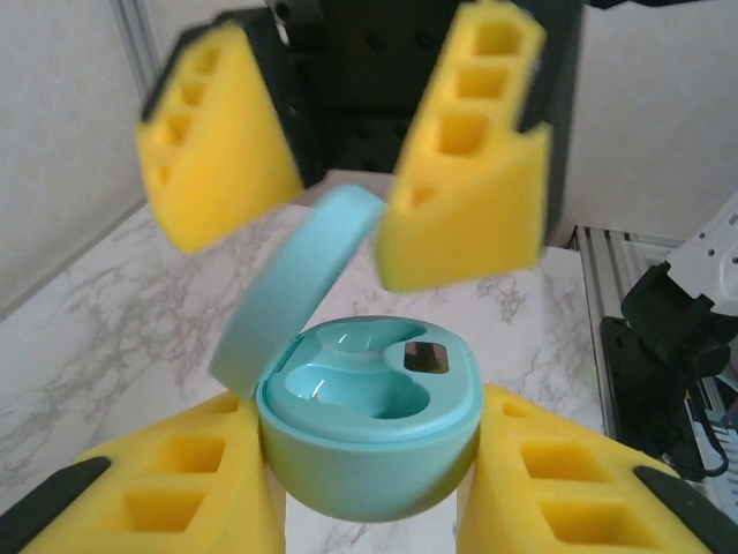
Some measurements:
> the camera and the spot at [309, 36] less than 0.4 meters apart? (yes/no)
Yes
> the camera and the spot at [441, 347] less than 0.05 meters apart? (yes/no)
No
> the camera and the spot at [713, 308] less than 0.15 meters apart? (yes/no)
No
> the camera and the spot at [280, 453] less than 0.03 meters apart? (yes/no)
No
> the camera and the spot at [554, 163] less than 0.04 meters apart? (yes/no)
No
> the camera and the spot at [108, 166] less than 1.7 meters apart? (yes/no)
Yes
